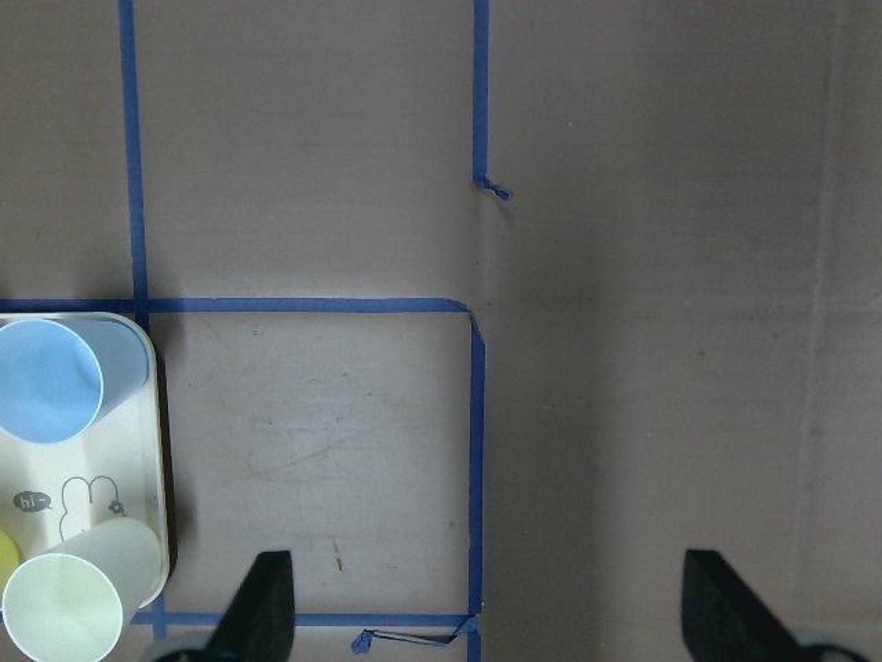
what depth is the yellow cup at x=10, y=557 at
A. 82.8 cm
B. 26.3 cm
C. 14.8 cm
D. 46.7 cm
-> D. 46.7 cm
